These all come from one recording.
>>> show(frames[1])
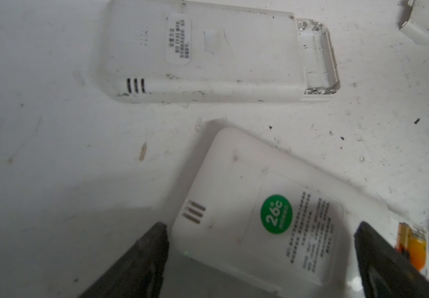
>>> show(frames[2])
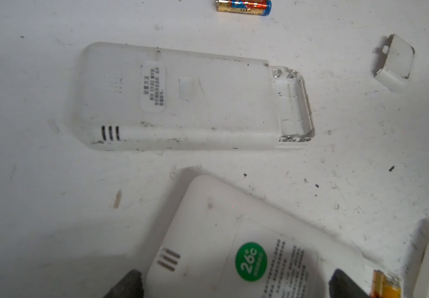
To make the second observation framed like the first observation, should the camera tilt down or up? down
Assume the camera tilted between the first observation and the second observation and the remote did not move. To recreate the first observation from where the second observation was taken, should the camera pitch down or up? down
